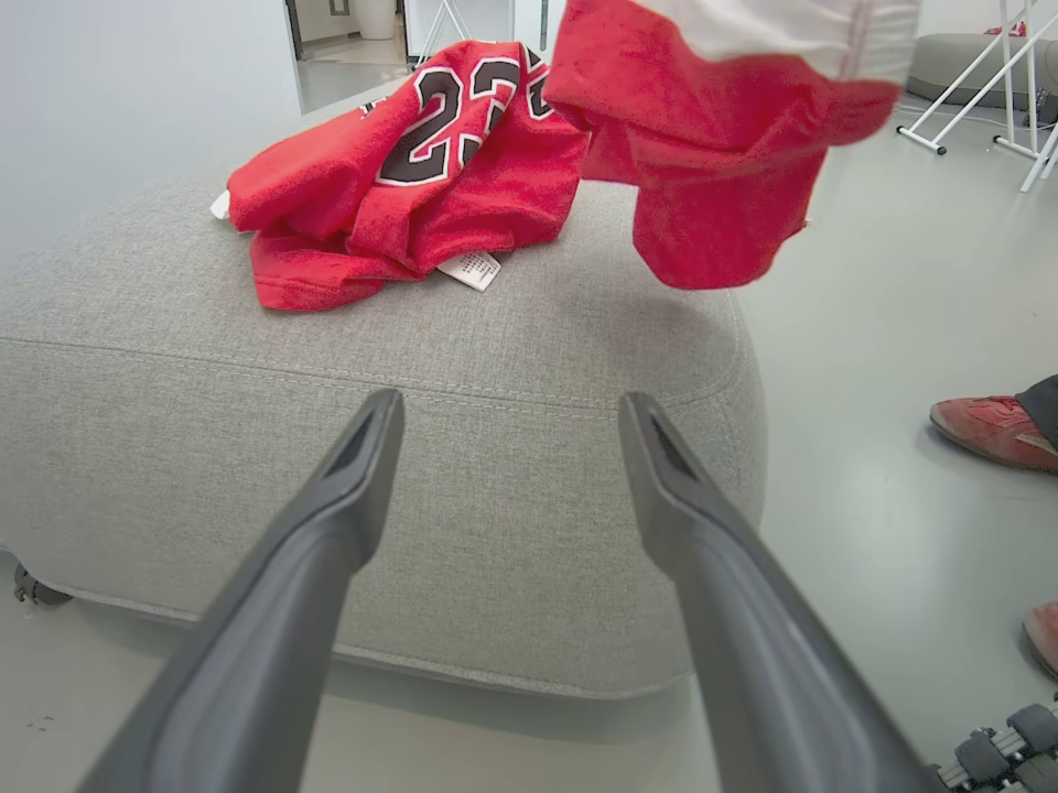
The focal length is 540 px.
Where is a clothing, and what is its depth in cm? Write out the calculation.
Location: (429, 180)
Opposite edges: (384, 100), (435, 267)
Size in the image = sqrt((435 - 384)**2 + (267 - 100)**2) = 175 px
Actual size ~ 9.3 cm
Depth = focal length * actual size / size in the image = 540 * 9.3 / 175 = 28.7 cm
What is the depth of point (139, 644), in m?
0.47
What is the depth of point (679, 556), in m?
0.08
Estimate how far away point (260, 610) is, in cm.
6.1
